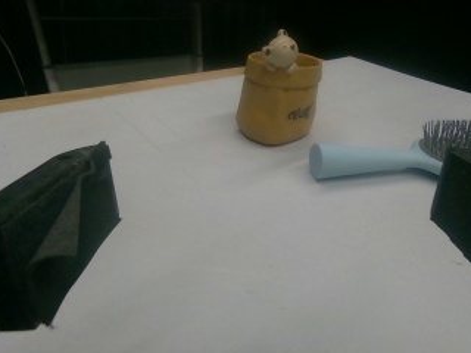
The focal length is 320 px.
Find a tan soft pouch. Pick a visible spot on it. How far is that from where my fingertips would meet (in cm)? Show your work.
Where the fingertips would meet: pixel (273, 163), depth ≈ 10.8 cm
Tan soft pouch: pixel (278, 103), depth ≈ 30.0 cm
Ahead = object depth - fingertip depth = 30.0 - 10.8 = 19.2 cm
Right of the fingertips ≈ 1.3 cm
Down from the fingertips ≈ -6.4 cm
Distance = √(ahead² + right² + down²) = √(19.2² + 1.3² + (-6.4)²) = 20.3 cm
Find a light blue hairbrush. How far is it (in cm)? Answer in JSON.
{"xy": [367, 158], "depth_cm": 28.1}
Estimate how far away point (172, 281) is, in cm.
17.9
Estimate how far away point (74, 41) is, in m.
1.46
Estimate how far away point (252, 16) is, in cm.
206.4
